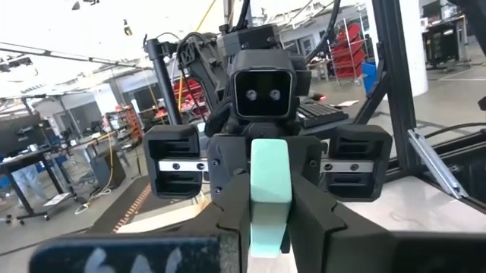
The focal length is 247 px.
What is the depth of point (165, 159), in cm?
19.6
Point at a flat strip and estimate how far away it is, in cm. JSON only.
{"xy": [270, 182], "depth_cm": 9.3}
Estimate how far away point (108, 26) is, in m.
4.042
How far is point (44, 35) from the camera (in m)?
3.751
